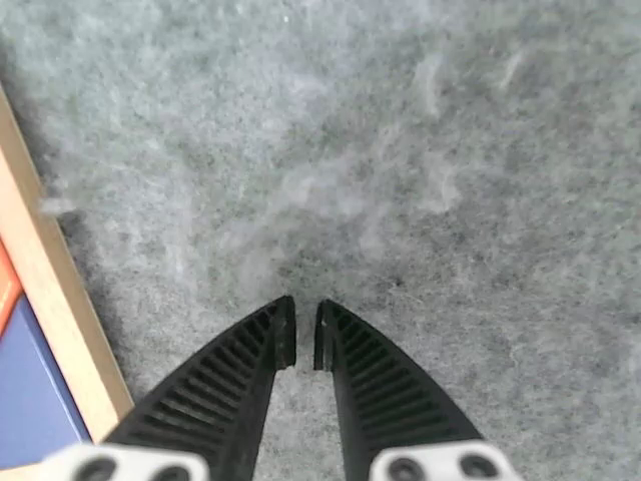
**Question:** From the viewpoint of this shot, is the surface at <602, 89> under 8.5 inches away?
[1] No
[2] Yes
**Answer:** [2] Yes

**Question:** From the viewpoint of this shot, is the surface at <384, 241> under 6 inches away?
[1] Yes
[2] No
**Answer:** [1] Yes

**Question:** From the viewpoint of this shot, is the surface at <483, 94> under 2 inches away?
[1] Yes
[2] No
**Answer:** [2] No

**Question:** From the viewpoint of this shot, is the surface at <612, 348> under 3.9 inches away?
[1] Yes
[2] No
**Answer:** [2] No

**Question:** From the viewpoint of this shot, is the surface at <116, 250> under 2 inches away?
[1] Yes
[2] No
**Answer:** [2] No

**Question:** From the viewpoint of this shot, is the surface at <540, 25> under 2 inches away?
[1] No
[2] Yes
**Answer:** [1] No

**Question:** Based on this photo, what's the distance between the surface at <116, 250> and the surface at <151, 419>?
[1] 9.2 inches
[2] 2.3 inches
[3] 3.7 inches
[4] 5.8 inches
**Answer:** [2] 2.3 inches

